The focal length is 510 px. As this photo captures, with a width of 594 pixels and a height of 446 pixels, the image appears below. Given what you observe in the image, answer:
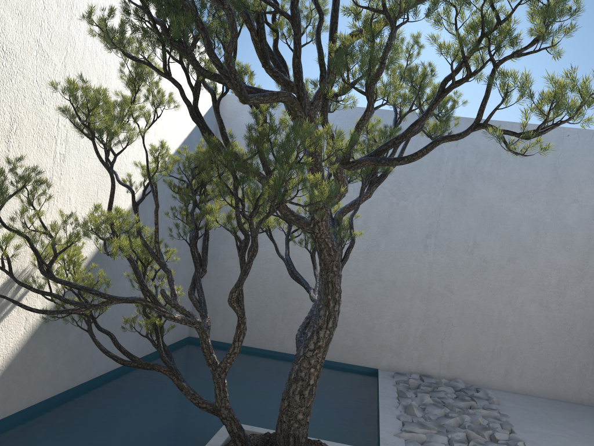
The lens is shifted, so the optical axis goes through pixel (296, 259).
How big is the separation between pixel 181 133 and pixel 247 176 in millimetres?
3151

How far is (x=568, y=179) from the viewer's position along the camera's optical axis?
5.20m

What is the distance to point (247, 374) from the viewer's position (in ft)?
15.6

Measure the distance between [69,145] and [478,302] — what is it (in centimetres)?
411

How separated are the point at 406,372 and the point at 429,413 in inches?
54.3

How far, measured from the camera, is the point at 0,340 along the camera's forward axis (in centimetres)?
281

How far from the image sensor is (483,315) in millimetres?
5337

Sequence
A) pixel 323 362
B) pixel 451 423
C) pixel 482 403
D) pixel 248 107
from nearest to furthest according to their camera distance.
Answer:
1. pixel 323 362
2. pixel 451 423
3. pixel 482 403
4. pixel 248 107

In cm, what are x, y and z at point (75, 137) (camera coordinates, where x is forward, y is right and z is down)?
(321, -139, -77)

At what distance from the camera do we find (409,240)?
214 inches

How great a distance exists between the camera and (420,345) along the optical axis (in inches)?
214

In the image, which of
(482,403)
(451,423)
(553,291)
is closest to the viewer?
(451,423)

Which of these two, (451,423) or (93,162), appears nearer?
(93,162)

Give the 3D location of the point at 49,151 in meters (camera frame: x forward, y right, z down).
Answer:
(2.98, -1.44, -0.63)

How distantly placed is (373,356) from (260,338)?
126 cm

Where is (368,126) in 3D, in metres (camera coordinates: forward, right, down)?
(3.03, 0.42, -0.79)

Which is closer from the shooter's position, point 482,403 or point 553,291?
point 482,403

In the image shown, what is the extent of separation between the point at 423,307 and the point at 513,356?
1.03 m

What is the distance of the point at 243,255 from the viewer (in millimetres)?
2333

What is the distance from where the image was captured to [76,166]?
3264 mm

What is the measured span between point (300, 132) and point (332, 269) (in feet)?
3.53

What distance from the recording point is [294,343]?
5645 mm

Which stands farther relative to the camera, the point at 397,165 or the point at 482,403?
the point at 482,403
